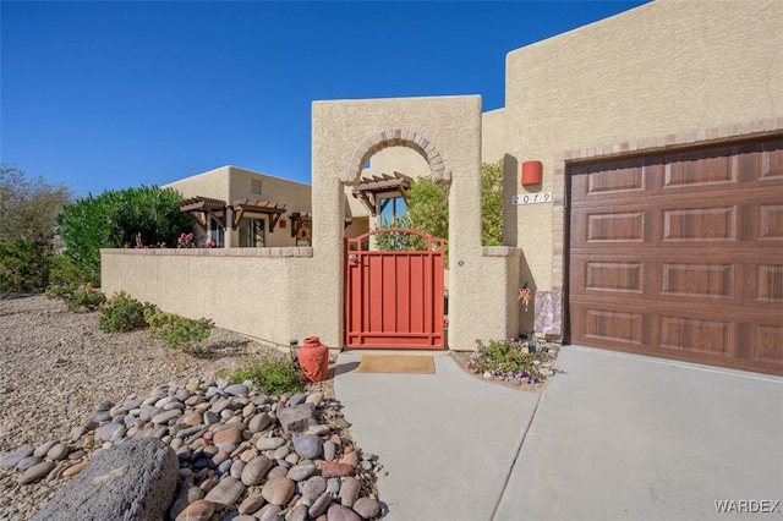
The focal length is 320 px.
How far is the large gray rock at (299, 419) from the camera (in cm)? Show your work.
Edge pixels: (277, 417), (315, 417)
True size: about 35.9 cm
Size in the image = 315 - 277 = 38 px
Distance = focal length * true size / size in the image = 320 * 35.9 / 38 = 302.3 cm
